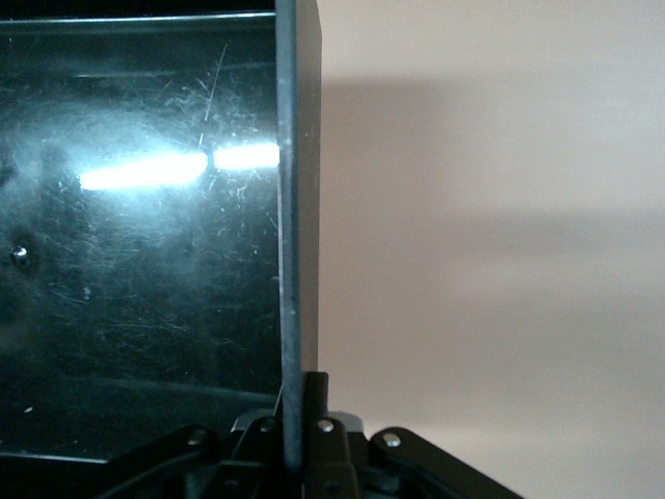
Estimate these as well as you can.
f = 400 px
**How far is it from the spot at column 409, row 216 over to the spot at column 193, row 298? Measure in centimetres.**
16.4 cm

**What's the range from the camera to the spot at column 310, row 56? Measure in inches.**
4.7 in

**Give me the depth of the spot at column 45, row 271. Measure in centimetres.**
20.3 cm

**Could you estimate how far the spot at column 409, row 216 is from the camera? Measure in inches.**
11.6 in

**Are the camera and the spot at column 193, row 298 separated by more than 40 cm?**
No

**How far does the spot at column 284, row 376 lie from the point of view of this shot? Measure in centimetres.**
10.8 cm

